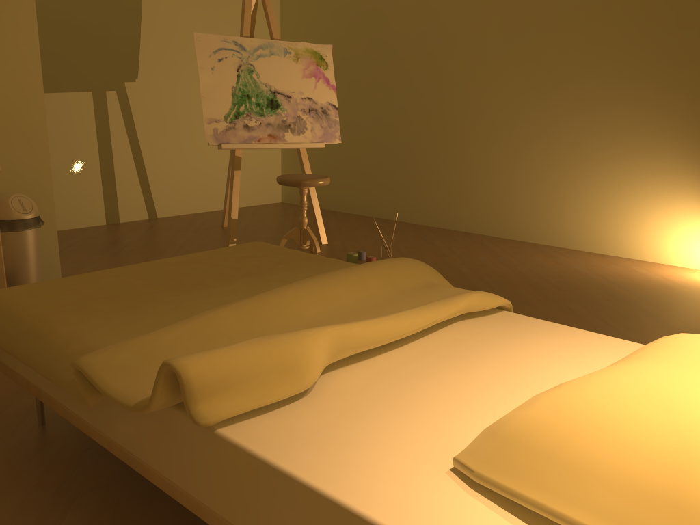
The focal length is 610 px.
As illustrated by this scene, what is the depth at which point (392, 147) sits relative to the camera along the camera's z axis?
18.0ft

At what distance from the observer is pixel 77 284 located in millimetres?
1872

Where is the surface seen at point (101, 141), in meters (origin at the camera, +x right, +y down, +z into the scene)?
(-2.03, -0.99, 4.95)

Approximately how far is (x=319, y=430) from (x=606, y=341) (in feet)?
2.91

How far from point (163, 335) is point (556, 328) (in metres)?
1.05

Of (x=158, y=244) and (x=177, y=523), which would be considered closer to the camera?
(x=177, y=523)

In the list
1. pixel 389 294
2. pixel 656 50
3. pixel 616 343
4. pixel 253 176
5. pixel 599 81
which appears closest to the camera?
pixel 616 343

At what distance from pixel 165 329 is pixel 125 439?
26cm

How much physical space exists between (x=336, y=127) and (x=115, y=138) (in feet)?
6.32

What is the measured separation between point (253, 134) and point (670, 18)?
2.81 metres

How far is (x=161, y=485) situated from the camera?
1.28 m

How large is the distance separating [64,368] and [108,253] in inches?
115

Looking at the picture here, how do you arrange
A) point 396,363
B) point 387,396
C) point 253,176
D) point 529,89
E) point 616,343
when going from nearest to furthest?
point 387,396
point 396,363
point 616,343
point 529,89
point 253,176

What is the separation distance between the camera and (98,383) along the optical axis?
1202 millimetres

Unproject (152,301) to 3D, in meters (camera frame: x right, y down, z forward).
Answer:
(-0.56, 0.11, 1.72)

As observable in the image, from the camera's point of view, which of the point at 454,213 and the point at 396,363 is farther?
the point at 454,213

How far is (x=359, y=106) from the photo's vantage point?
5.64 meters

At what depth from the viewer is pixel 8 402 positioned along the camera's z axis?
6.60 ft

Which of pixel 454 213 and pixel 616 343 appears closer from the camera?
pixel 616 343

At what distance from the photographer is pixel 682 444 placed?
0.81 metres

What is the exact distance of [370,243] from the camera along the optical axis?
459cm

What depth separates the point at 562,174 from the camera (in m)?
4.50

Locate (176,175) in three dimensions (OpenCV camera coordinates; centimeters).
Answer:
(-158, -80, 553)
